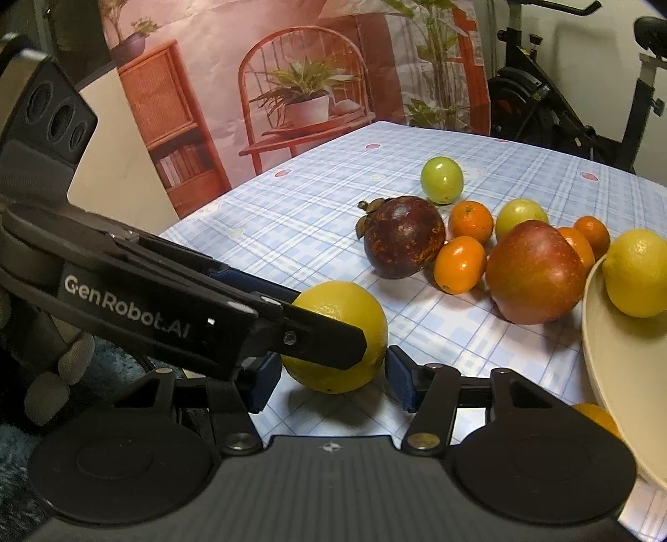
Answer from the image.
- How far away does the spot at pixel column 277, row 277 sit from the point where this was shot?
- Roughly 25.4 cm.
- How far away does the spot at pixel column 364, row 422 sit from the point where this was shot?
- Roughly 13.9 cm.
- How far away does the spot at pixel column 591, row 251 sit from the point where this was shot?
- Roughly 15.0 cm.
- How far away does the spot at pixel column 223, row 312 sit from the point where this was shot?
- Roughly 7.4 cm.
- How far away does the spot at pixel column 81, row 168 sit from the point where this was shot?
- Roughly 67.7 cm.
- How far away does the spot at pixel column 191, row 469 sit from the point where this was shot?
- Roughly 4.5 cm.
